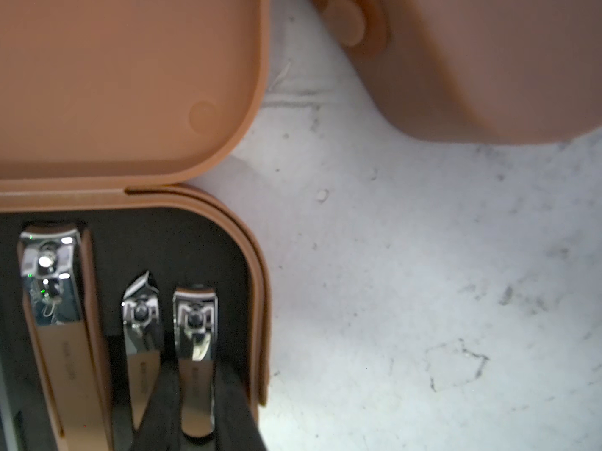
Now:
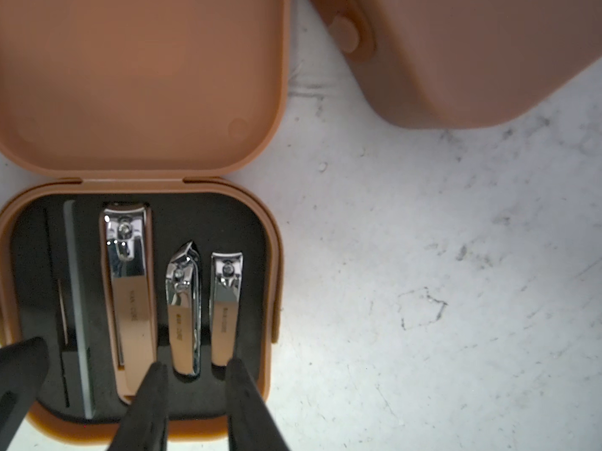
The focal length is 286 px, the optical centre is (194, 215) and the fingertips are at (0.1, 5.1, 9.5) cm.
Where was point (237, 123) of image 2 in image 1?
[201, 108]
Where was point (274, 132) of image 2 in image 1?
[251, 121]
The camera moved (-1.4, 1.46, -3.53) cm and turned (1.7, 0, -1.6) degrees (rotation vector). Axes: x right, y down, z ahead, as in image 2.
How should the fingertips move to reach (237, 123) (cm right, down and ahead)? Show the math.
Match in image 1: (201, 108)
Lens distortion: small
With the camera's turn undone = (201, 108) rotated by (-1.7, 0, 1.6) degrees = (204, 118)
Disparity in x = 204 - 237 = -33 px
Pixels from centre = 204 - 194 = 10 px
Depth = (focal length × move right - pixels from centre × move ahead) / disparity = (286 × (-1.4) - 10 × (-3.53)) / (-33) = (-400.4 - (-35.3)) / (-33) = -365.1 / (-33) = 11.1 cm
Right of the camera ≈ 1.7 cm
Down from the camera ≈ -3.3 cm
From the fingertips = (right, down, depth) - fingertips = (1.7, -3.3, 11.1) - (0.1, 5.1, 9.5) = (1.6, -8.4, 1.6) cm
Between the fingers? no
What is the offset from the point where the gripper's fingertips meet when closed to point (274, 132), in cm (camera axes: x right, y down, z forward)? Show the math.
Match in image 1: (251, 121)
Lens distortion: small, but non-square pixels can throw off triangulation
Depth by eye ≈ 10.0 cm
Right of the camera ≈ 2.8 cm
Down from the camera ≈ -2.7 cm
From the fingertips = (right, down, depth) - fingertips = (2.8, -2.7, 10.0) - (0.1, 5.1, 9.5) = (2.7, -7.8, 0.5) cm
Between the fingers? no
